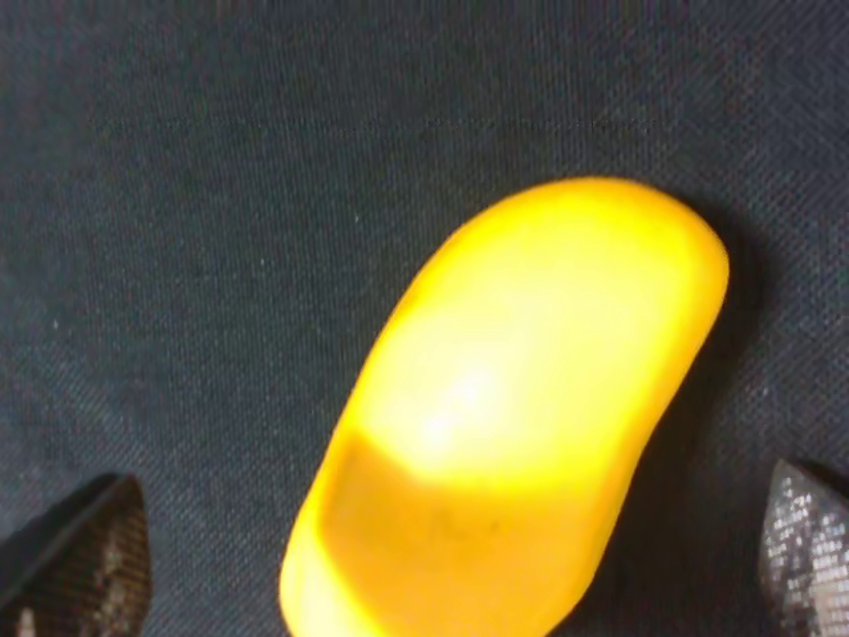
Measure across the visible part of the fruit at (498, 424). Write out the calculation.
True span ≈ 5.6 cm
Edge pixels: (367, 362), (629, 487)
Span in pixels = √((629 - 367)² + (487 - 362)²) = 290 px
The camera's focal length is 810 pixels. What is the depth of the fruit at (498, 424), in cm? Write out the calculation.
Distance = focal length × true span / span in pixels = 810 × 5.6 / 290 = 15.6 cm
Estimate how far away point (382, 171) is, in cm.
20.1
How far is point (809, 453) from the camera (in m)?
0.183
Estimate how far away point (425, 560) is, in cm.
14.6
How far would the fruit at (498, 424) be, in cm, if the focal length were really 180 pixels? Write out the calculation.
Distance = focal length × true span / span in pixels = 180 × 5.6 / 290 = 3.5 cm
